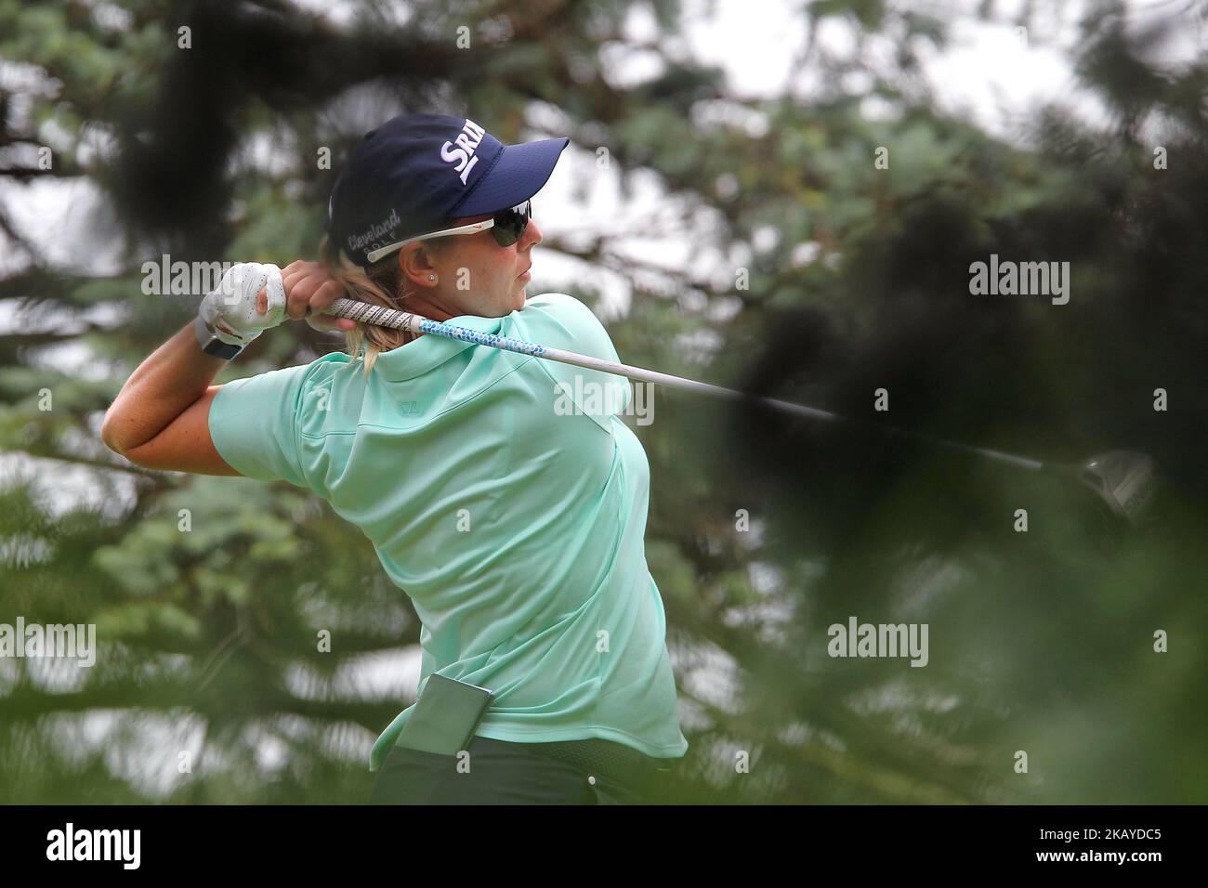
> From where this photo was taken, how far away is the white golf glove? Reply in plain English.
Looks like 202cm.
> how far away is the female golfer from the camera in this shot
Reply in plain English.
Its depth is about 201cm.
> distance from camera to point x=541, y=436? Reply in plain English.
Close to 199cm.
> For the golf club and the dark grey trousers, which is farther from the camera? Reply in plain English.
The more distant is the golf club.
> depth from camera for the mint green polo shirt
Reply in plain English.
The camera is 201cm from the mint green polo shirt.
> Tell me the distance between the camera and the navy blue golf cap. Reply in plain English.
About 205cm.
